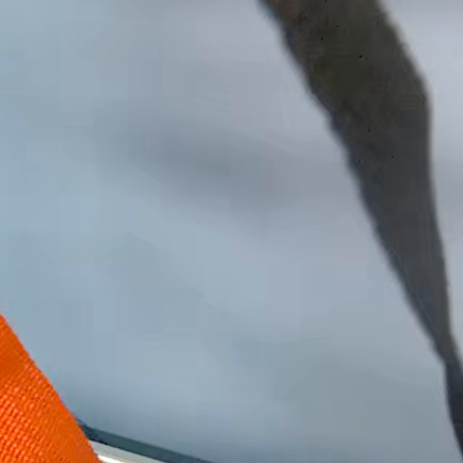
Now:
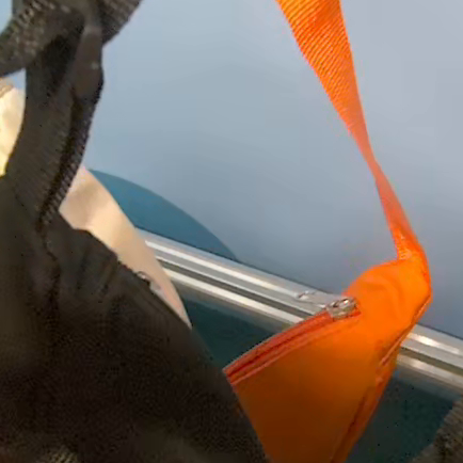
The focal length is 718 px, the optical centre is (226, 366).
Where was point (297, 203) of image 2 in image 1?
[137, 361]
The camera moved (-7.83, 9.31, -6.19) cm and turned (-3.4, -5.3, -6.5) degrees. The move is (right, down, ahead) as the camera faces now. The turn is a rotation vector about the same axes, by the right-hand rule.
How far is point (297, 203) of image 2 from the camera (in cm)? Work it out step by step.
Match in image 1: (137, 361)
Lens distortion: small, but non-square pixels can throw off triangulation
Estimated depth ≈ 64.2 cm
